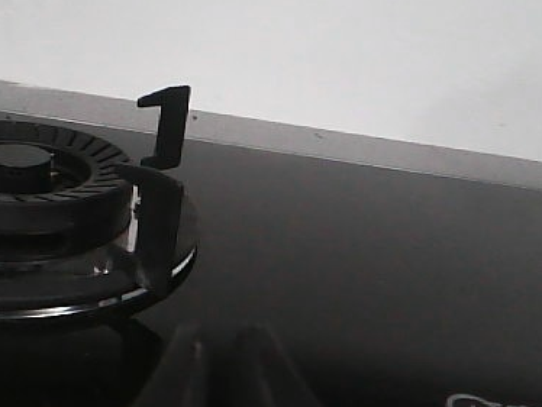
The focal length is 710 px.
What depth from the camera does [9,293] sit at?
26.6cm

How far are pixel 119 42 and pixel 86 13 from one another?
0.035 metres

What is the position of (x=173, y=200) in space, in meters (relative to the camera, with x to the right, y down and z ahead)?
(-0.037, -0.001, 0.272)

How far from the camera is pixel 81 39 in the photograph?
579mm

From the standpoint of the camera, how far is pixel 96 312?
28.1 centimetres

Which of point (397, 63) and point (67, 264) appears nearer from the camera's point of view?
point (67, 264)

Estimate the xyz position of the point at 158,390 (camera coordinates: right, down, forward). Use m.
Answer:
(-0.014, 0.023, 0.090)

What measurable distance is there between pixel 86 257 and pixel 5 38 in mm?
349

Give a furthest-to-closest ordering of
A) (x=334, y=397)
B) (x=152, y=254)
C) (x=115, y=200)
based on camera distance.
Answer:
1. (x=115, y=200)
2. (x=152, y=254)
3. (x=334, y=397)

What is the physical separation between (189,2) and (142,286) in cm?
34.3

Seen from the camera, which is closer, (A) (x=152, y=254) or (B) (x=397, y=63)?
(A) (x=152, y=254)

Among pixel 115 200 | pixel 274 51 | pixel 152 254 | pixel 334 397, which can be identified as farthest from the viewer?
pixel 274 51

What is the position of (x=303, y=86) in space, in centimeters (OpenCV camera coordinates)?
(2.8, -10.0, 60.4)

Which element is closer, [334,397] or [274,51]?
[334,397]

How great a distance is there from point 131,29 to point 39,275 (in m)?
0.344

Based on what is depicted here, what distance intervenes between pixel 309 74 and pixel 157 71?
128 millimetres

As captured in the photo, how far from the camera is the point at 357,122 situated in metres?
0.619

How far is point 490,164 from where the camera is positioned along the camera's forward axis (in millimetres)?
593

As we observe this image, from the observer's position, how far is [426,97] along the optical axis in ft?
2.018

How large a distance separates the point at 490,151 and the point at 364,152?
137 mm

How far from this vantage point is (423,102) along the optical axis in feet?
2.023

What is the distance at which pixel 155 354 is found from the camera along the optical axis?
0.266 m

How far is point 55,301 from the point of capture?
27.0cm
